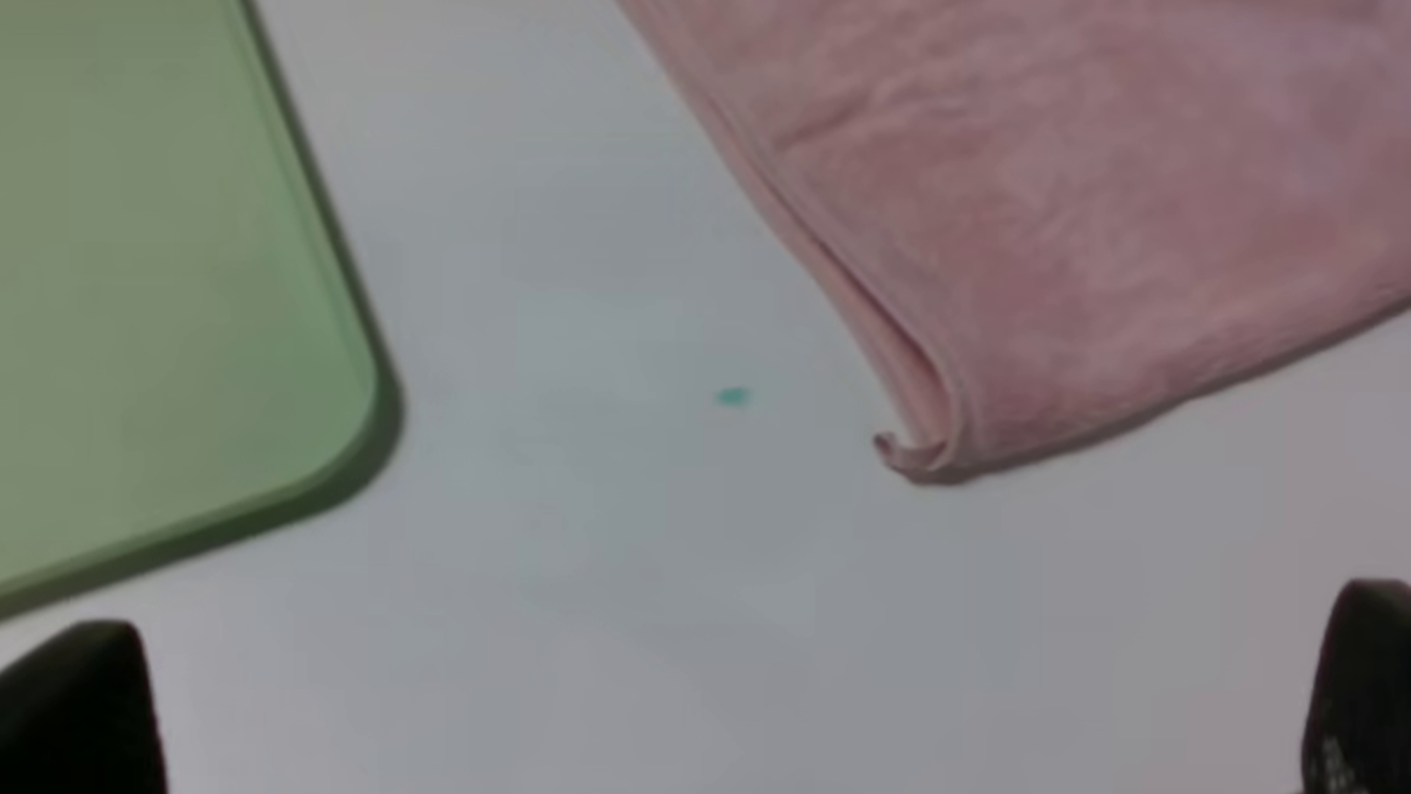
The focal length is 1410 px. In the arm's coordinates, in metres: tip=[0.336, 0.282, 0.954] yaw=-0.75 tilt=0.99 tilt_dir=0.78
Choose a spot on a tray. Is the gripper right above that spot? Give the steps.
Tray: pixel (105, 192)
Spot straight below the gripper: below the picture
Gap right in the picture ≈ -0.163 m
Gap up in the picture ≈ 0.243 m
Picture right, in the arm's axes = (cos(yaw), sin(yaw)) = (cos(-0.75), sin(-0.75)) = (0.732, -0.682)
Picture up, in the arm's axes = (-sin(yaw), cos(yaw)) = (0.682, 0.732)
Move = gap right · picture right + gap up · picture up = -0.163 · (0.732, -0.682) + 0.243 · (0.682, 0.732) = (0.046, 0.289) m
Goal = tip + move = (0.336, 0.282) + (0.046, 0.289) = (0.382, 0.571) m
Distance to move = √(0.046² + 0.289²) = 0.293 m
Lined up (within 0.02 m)? 0.293 ≥ 0.02, so no
